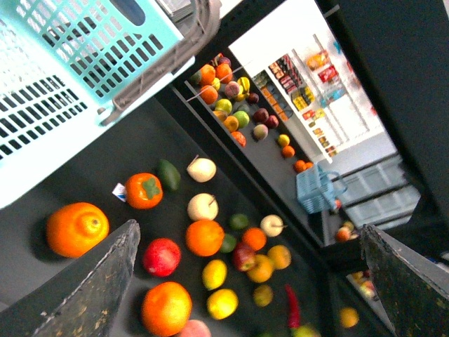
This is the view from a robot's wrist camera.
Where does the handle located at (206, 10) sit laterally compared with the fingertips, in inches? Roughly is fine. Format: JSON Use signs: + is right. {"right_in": -1}
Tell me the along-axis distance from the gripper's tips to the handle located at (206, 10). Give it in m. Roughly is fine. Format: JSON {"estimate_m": 0.20}
